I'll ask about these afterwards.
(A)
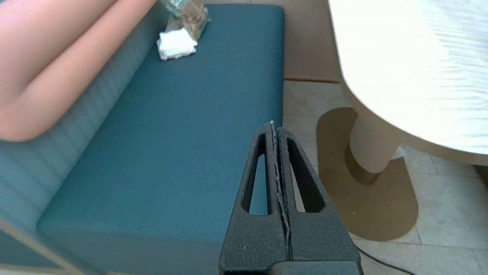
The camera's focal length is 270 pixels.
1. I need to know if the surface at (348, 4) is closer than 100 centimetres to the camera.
Yes
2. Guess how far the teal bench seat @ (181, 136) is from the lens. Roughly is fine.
About 76 centimetres
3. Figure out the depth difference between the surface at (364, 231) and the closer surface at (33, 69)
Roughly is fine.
About 48 centimetres
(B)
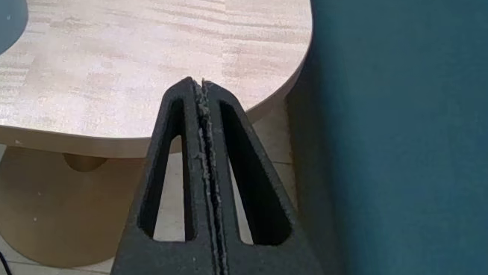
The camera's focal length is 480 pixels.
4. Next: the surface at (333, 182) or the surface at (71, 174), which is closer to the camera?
The surface at (333, 182)
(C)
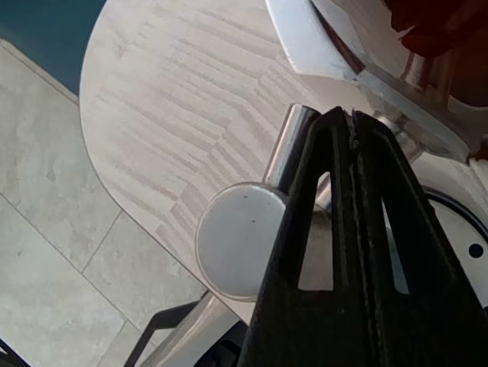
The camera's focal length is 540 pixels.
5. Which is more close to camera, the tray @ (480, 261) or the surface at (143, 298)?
The tray @ (480, 261)
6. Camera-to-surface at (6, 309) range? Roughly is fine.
About 160 centimetres
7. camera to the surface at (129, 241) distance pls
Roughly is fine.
About 143 centimetres
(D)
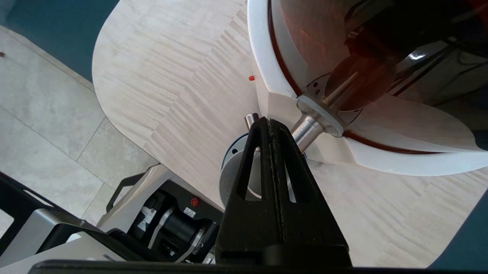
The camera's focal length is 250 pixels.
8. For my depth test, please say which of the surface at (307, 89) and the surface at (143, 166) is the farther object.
The surface at (143, 166)
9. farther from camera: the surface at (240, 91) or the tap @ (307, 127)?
The surface at (240, 91)
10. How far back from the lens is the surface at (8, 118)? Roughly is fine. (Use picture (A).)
About 50 centimetres
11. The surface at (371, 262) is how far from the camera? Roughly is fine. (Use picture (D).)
About 37 centimetres
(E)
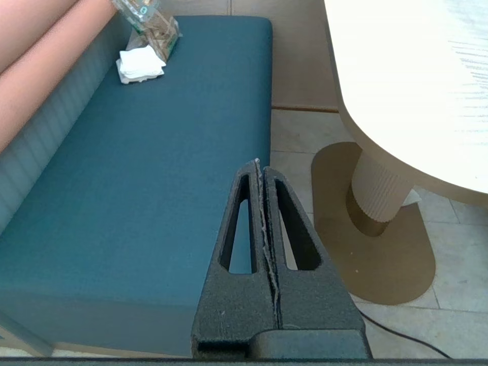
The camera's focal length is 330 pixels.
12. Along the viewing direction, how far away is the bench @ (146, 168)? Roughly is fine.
About 77 centimetres
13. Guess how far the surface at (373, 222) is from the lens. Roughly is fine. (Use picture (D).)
About 37 centimetres
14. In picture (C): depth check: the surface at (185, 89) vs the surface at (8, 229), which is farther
The surface at (8, 229)
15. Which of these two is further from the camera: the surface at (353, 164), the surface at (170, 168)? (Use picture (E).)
The surface at (353, 164)
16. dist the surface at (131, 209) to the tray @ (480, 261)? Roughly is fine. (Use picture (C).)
About 29 centimetres
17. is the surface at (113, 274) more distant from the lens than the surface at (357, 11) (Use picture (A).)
Yes
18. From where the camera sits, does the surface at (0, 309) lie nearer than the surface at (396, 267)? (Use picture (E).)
Yes
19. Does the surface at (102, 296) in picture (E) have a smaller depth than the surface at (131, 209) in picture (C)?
No
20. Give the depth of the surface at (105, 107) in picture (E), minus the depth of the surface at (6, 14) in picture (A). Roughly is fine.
43 centimetres
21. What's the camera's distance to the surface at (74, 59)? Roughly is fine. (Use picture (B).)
About 32 centimetres
